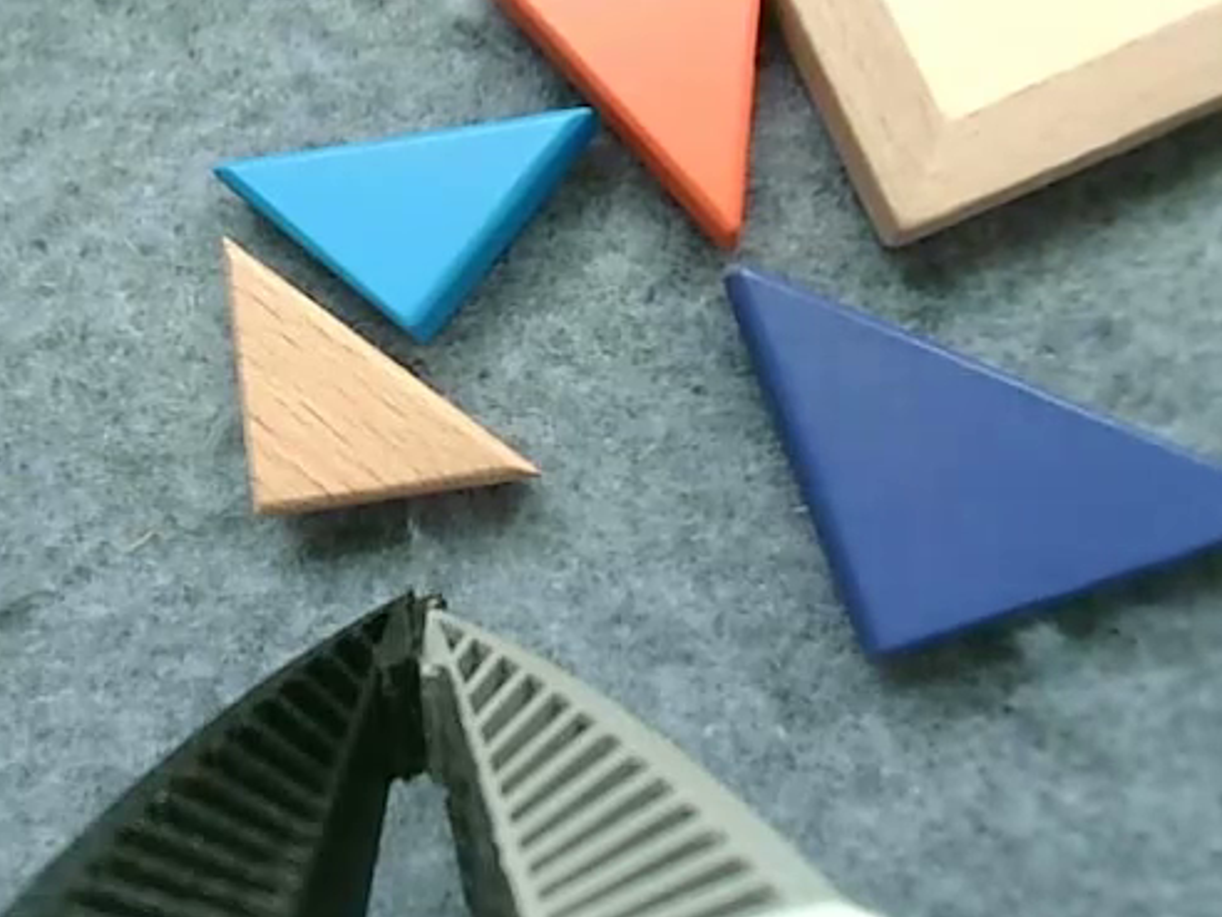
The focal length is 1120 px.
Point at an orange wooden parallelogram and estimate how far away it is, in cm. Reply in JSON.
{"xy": [629, 3], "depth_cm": 13.2}
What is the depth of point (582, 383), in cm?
13.9
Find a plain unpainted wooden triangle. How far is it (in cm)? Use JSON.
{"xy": [339, 403], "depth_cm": 13.3}
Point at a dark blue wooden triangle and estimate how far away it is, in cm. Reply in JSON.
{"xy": [954, 478], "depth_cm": 12.2}
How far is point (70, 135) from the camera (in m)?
0.15
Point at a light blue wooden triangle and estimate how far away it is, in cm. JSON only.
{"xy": [423, 207], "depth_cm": 13.4}
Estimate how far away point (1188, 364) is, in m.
0.13
